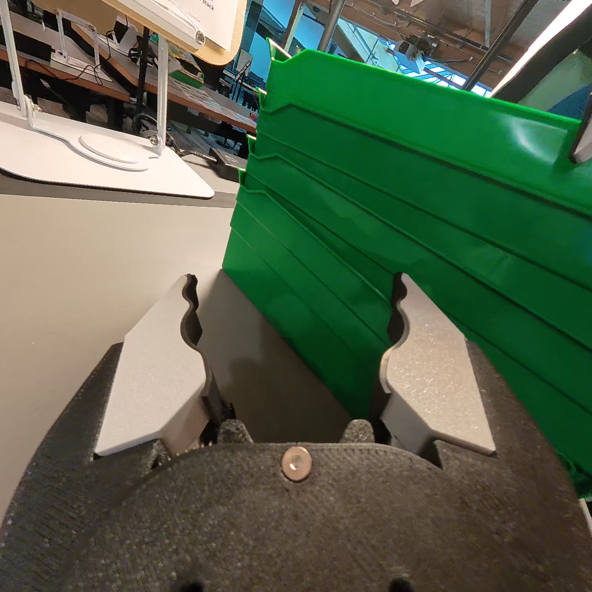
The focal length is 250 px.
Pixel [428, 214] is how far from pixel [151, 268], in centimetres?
about 21.8 cm

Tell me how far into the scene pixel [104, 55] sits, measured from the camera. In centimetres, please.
about 120.3 cm

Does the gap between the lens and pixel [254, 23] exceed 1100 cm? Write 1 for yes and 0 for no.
0

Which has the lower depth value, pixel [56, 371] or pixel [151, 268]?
pixel [56, 371]

